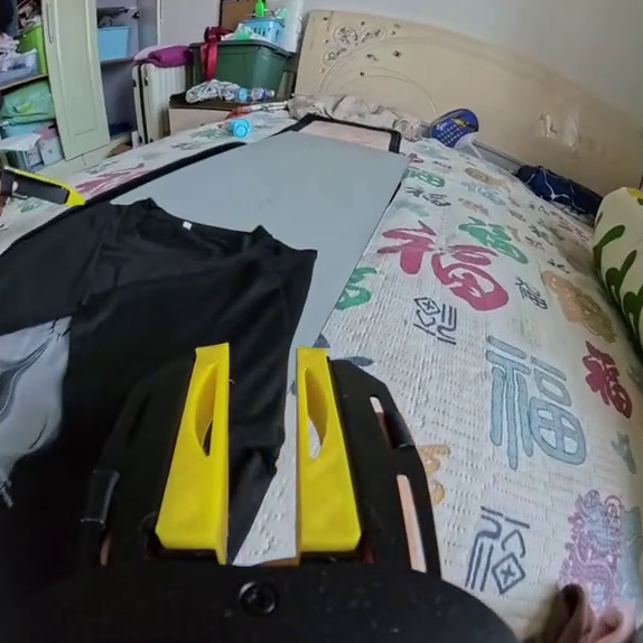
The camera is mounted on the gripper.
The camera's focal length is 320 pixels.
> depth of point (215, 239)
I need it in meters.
0.385 m
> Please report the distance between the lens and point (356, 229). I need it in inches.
19.6 in
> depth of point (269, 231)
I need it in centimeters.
45.0 cm
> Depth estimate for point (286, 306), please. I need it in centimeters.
29.5 cm
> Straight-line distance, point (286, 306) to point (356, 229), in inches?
10.1 in
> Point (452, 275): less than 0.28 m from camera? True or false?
false
